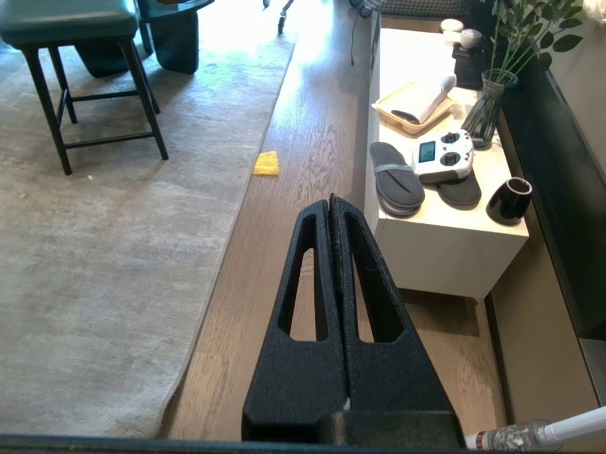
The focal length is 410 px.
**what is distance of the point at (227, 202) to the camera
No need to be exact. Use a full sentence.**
The point at (227, 202) lies at roughly 63 in from the camera.

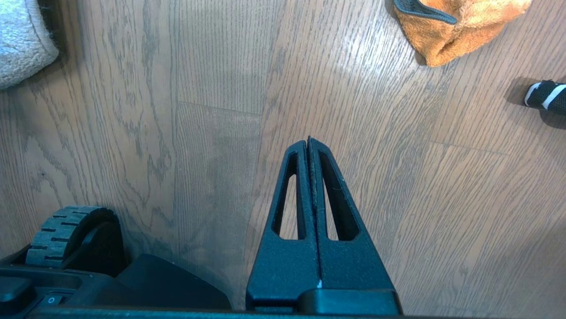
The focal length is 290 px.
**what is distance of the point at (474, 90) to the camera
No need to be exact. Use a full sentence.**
The point at (474, 90) lies at roughly 16 in from the camera.

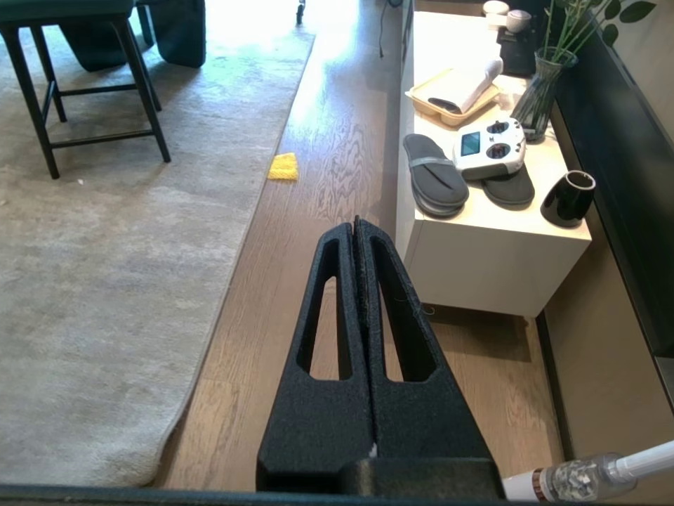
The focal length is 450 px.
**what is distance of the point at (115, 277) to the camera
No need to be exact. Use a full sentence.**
The point at (115, 277) lies at roughly 52 in from the camera.

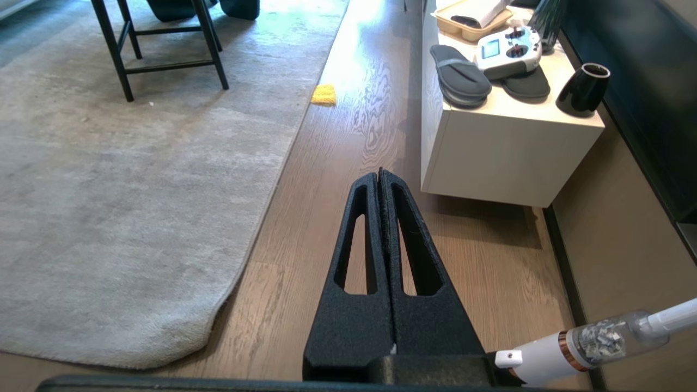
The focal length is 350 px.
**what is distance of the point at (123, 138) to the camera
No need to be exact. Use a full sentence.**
The point at (123, 138) lies at roughly 52 in from the camera.

